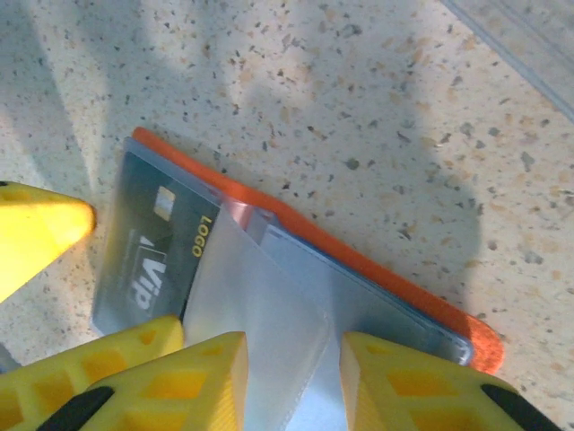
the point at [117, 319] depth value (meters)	0.148
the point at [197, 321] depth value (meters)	0.121
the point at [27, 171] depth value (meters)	0.198
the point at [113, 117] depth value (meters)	0.154
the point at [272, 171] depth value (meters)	0.115
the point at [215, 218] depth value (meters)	0.112
